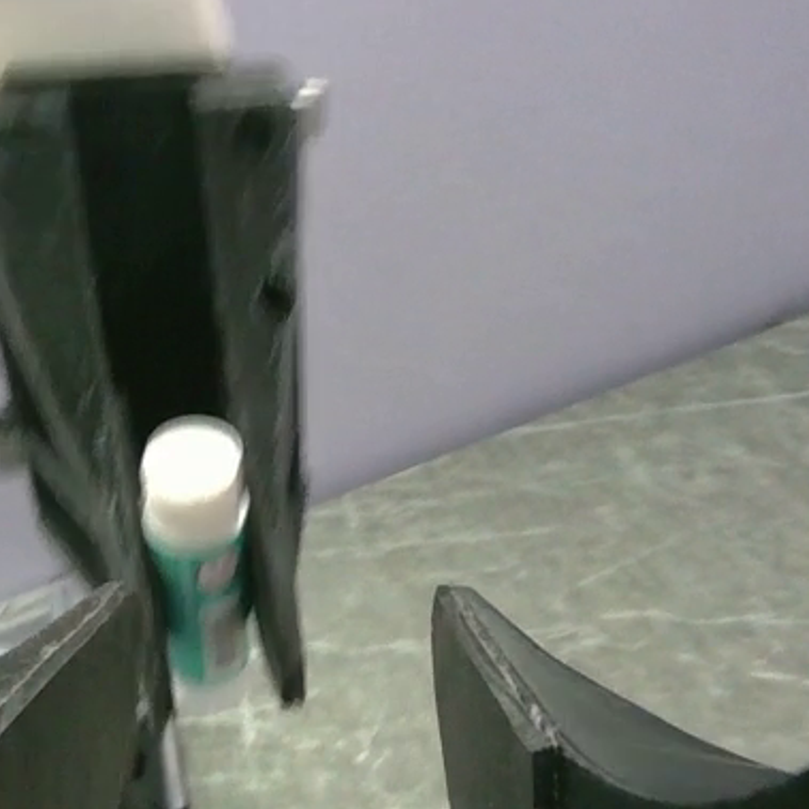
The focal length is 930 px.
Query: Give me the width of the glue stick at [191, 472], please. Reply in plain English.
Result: The glue stick at [191, 472] measures 1.7 cm across.
